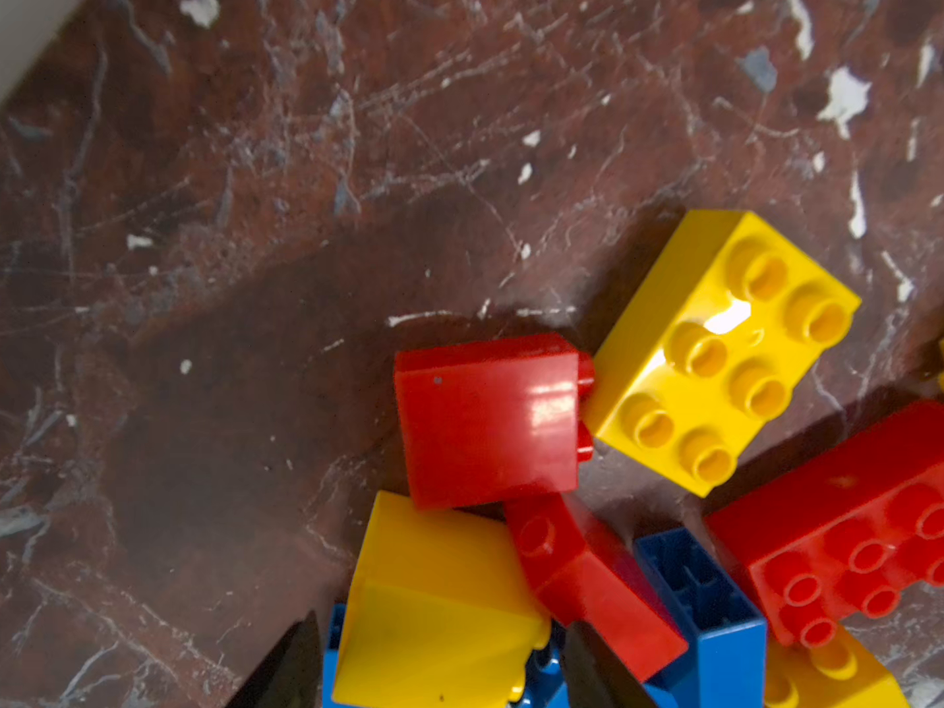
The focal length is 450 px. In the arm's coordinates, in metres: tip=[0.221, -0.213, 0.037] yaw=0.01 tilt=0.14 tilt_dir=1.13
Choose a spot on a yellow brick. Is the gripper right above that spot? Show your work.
Yellow brick: pixel (428, 604)
Going straight down, the gripper lands at: (438, 650)
Offset right in the image ~ -0.002 m
Offset up in the image ~ 0.011 m
Image right, in the arm's axes = (cos(yaw), sin(yaw)) = (cos(0.01), sin(0.01)) = (1.000, 0.010)
Image up, in the arm's axes = (-sin(yaw), cos(yaw)) = (-0.010, 1.000)
Move = offset right * image right + offset up * image up = -0.002 * (1.000, 0.010) + 0.011 * (-0.010, 1.000) = (-0.002, 0.011) m
New position = tip + move = (0.221, -0.213) + (-0.002, 0.011) = (0.219, -0.202) m
Distance to move = sqrt((-0.002)**2 + 0.011**2) = 0.011 m
Lined up (within 0.02 m)? 0.011 < 0.02, so yes
